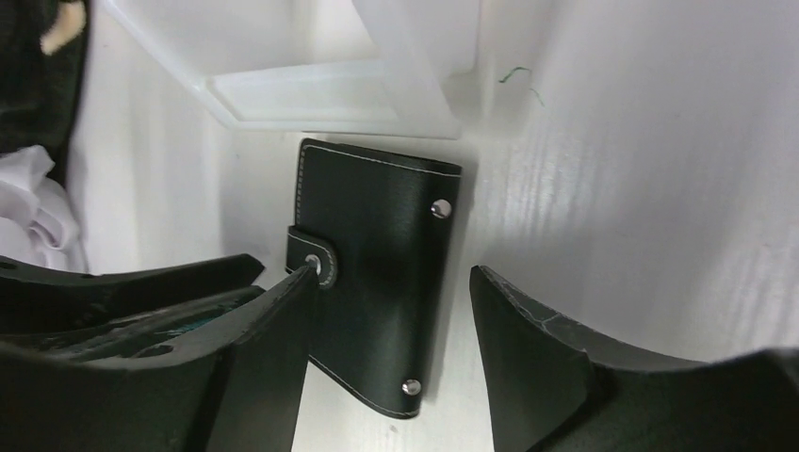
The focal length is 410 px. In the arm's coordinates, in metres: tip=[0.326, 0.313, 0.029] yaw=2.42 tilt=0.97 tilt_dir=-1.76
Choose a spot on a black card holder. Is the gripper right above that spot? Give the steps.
Black card holder: at (375, 198)
Where the gripper would land: (401, 270)
Gap right in the picture ≈ -0.012 m
Gap up in the picture ≈ 0.027 m
Picture right, in the arm's axes = (cos(yaw), sin(yaw)) = (cos(2.42), sin(2.42)) = (-0.751, 0.661)
Picture up, in the arm's axes = (-sin(yaw), cos(yaw)) = (-0.661, -0.751)
Move = gap right · picture right + gap up · picture up = -0.012 · (-0.751, 0.661) + 0.027 · (-0.661, -0.751) = (-0.009, -0.028) m
Goal = tip + move = (0.326, 0.313) + (-0.009, -0.028) = (0.317, 0.285) m
Distance to move = √((-0.009)² + (-0.028)²) = 0.029 m
Lined up (within 0.02 m)? 0.029 ≥ 0.02, so no
